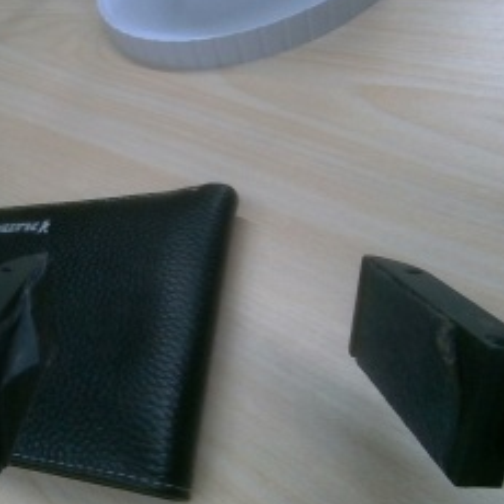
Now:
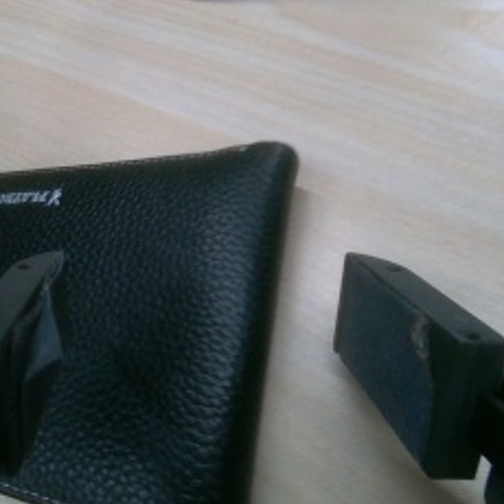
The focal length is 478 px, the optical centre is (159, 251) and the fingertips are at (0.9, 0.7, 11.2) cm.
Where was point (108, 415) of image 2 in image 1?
[84, 391]
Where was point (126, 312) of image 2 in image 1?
[101, 312]
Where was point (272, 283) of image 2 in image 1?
[216, 289]
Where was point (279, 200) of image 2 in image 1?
[221, 226]
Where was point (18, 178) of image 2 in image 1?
[12, 212]
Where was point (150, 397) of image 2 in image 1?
[118, 375]
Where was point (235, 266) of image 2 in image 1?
[186, 275]
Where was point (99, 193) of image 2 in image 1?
[81, 223]
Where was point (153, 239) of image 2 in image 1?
[124, 257]
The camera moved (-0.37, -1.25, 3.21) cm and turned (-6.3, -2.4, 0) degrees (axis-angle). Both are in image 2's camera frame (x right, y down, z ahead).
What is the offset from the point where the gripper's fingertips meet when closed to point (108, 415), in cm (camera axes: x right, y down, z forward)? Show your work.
Same point in image 1: (84, 391)
Lens distortion: small
Without the rotation = (84, 391) rotated by (6.3, 2.4, 0) degrees = (106, 335)
Disparity in y = 335 − 415 = -80 px
Pixels from centre = 335 − 251 = 84 px
Depth = (focal length × move down − pixels from centre × move ahead) / disparity = (478 × (-1.25) − 84 × 3.21) / (-80) = (-597.5 − 269.64) / (-80) = -867.14 / (-80) = 10.8 cm
Right of the camera = (x − centre x) × depth / focal length = (108 − 159) × 10.8 / 478 = -1.2 cm
Down from the camera = (y − centre y) × depth / focal length = (415 − 251) × 10.8 / 478 = 3.7 cm
Offset = (right, down, depth) − fingertips = (-1.2, 3.7, 10.8) − (0.9, 0.7, 11.2) = (-2.1, 3.0, -0.4) cm
If I closed now, would that point be between the fingertips? no
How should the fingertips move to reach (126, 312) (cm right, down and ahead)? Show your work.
Same point in image 1: (101, 312)
Lens distortion: small
Without the rotation = (101, 312) rotated by (6.3, 2.4, 0) degrees = (122, 259)
Disparity in y = 259 − 312 = -53 px
Pixels from centre = 259 − 251 = 8 px
Depth = (focal length × move down − pixels from centre × move ahead) / disparity = (478 × (-1.25) − 8 × 3.21) / (-53) = (-597.5 − 25.68) / (-53) = -623.18 / (-53) = 11.8 cm
Right of the camera = (x − centre x) × depth / focal length = (126 − 159) × 11.8 / 478 = -0.8 cm
Down from the camera = (y − centre y) × depth / focal length = (312 − 251) × 11.8 / 478 = 1.5 cm
Offset = (right, down, depth) − fingertips = (-0.8, 1.5, 11.8) − (0.9, 0.7, 11.2) = (-1.7, 0.8, 0.6) cm
If I closed now, would that point be between the fingertips? yes
